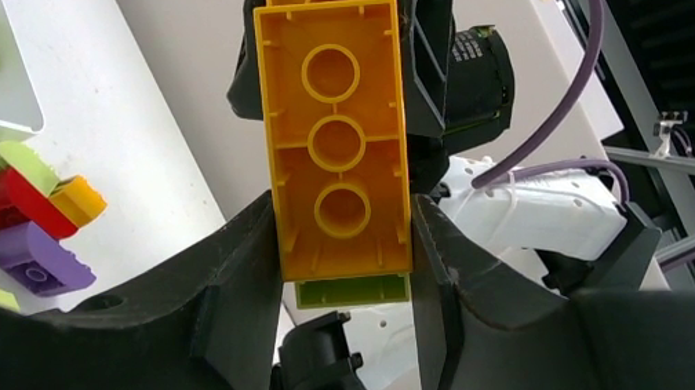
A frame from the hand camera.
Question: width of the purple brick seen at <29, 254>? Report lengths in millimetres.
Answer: The purple brick seen at <29, 254>: about 36 mm.

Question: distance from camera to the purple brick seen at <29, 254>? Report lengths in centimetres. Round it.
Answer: It's about 34 cm away.

